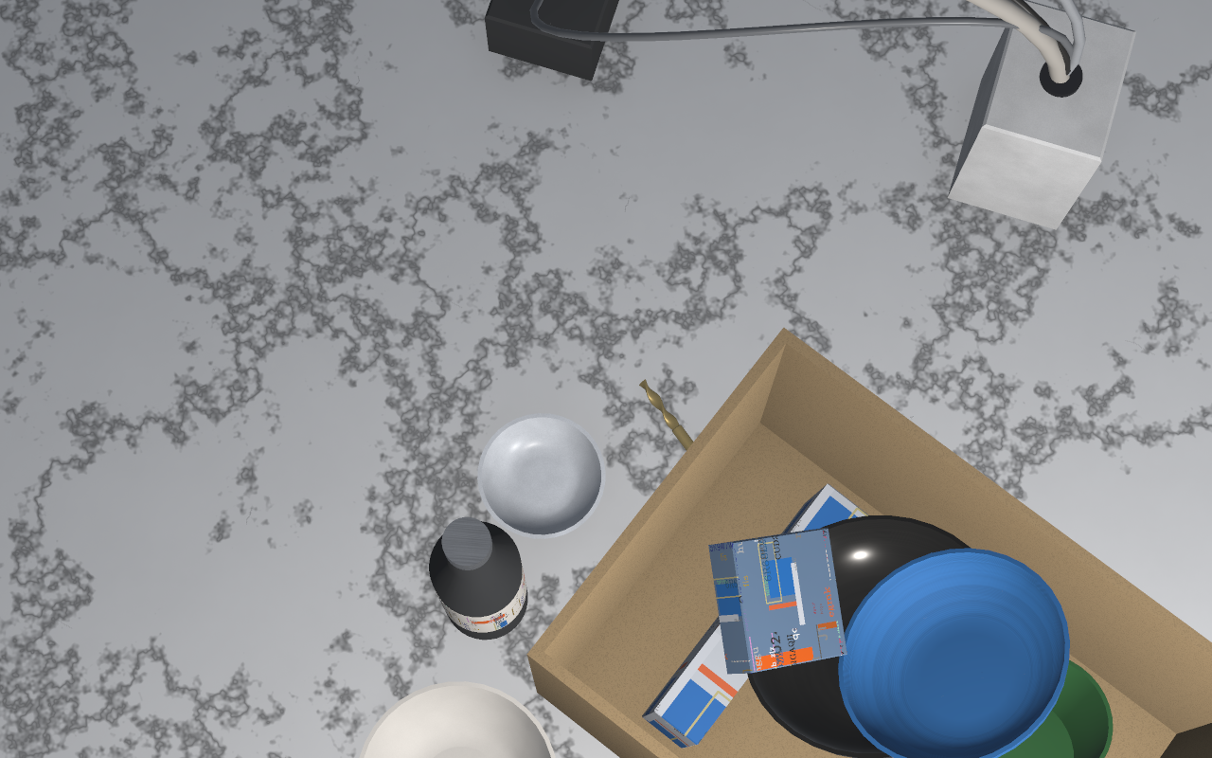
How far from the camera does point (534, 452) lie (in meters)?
1.512

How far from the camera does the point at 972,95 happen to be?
158.7 cm

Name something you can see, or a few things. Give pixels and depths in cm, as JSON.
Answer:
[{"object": "box", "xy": [777, 601], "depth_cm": 128.3}, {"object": "bowl", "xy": [954, 657], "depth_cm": 131.2}]

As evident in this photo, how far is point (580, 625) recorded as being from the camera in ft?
4.430

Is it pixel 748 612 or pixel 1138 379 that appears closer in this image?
pixel 748 612

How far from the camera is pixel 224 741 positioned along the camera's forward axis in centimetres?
146.3

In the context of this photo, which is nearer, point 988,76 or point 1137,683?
point 1137,683

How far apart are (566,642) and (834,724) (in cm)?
18.1

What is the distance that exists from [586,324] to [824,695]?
1.123 feet

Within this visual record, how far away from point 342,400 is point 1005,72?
527 mm

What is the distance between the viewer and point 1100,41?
143.8cm

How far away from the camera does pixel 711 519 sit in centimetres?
150.1

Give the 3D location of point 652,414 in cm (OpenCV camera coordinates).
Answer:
(3.4, 2.6, 152.3)

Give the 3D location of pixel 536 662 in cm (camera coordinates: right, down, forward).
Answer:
(-4.2, 17.2, 126.4)

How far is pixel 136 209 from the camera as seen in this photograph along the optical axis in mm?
1561

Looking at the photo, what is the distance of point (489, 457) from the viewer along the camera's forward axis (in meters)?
1.494

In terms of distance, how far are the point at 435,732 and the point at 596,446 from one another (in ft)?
0.757
